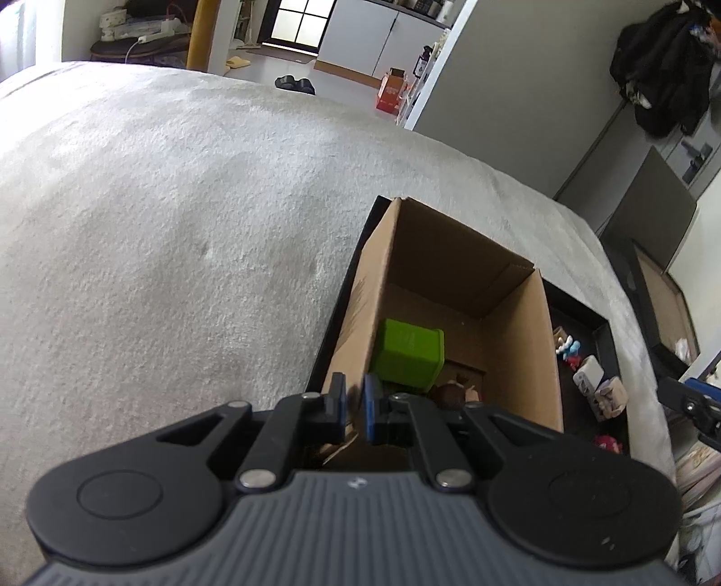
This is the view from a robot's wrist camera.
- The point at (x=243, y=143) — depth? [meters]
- ~0.448 meters
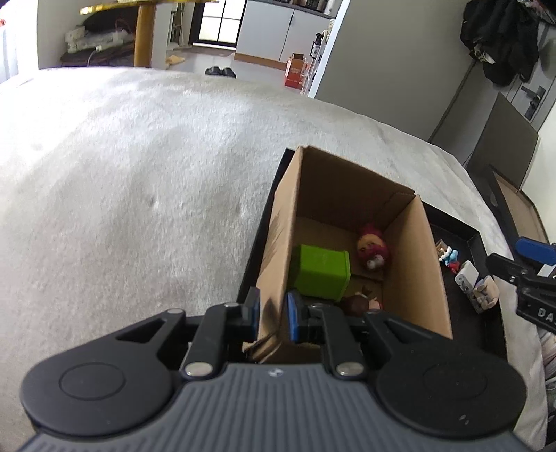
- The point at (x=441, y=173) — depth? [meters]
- ~0.591 meters
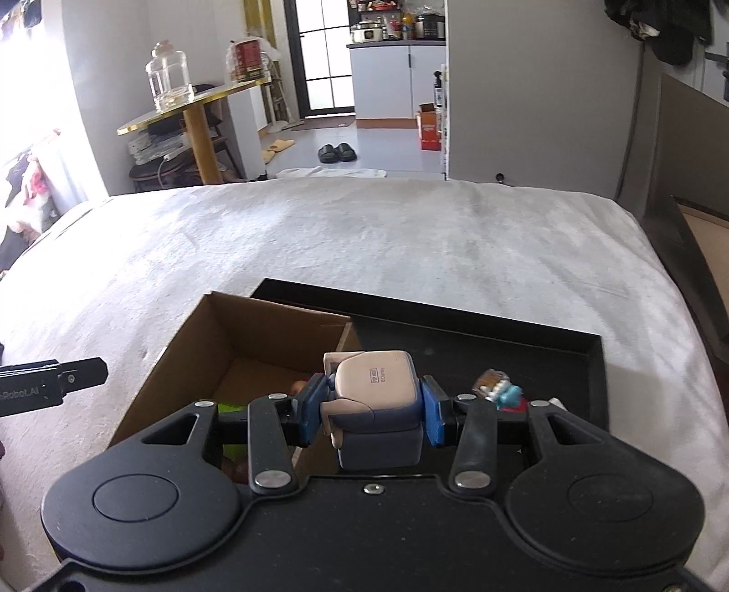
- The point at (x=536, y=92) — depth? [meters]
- ~1.192 meters
